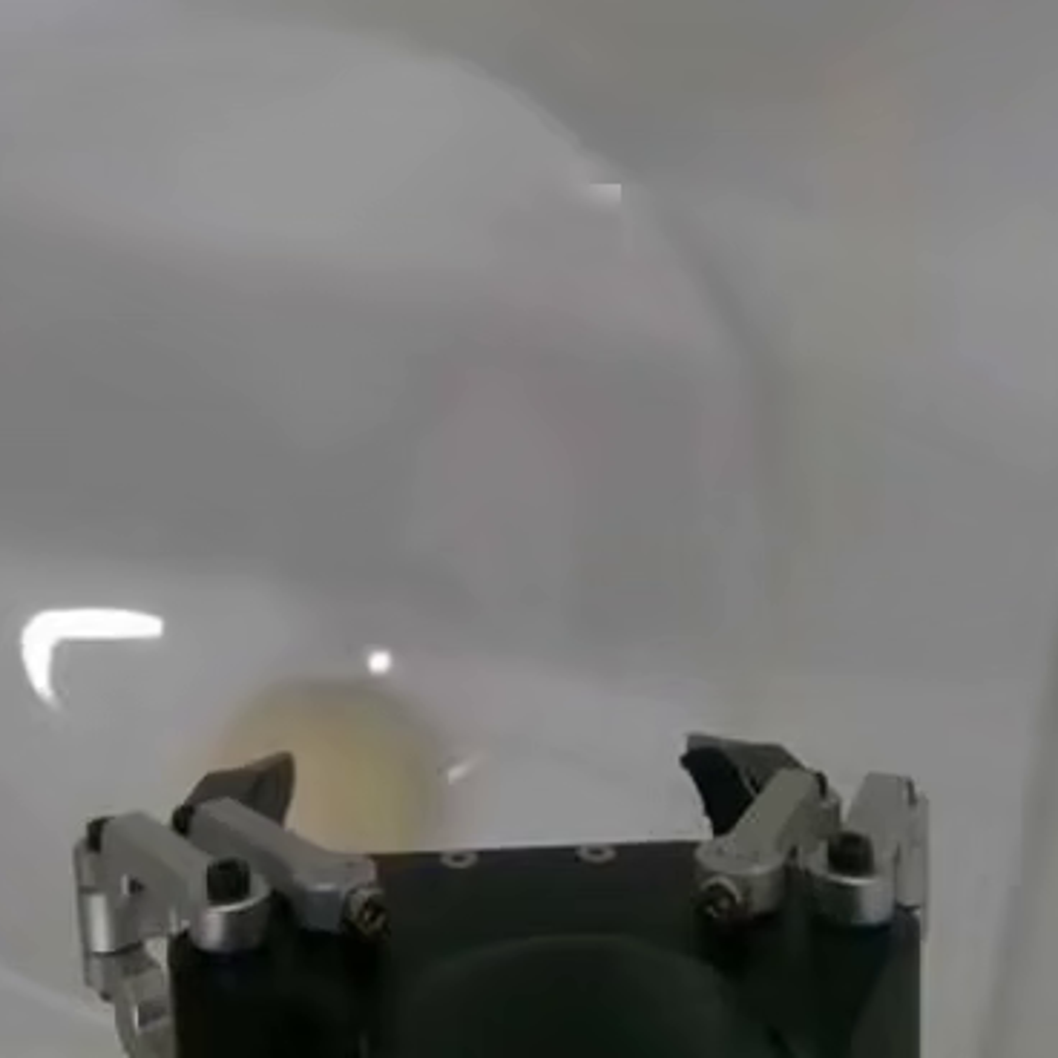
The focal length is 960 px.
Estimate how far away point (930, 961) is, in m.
0.382
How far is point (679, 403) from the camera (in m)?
0.339
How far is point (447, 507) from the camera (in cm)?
32.5
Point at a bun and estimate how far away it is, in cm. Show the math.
Location: (337, 754)
Opposite edges: (258, 697), (432, 828)
Size in the image = sqrt((432 - 258)^2 + (828 - 697)^2) = 218 px
Physical size: about 7.5 cm
Distance from the camera = focal length * physical size / size in the image = 960 * 7.5 / 218 = 33.0 cm
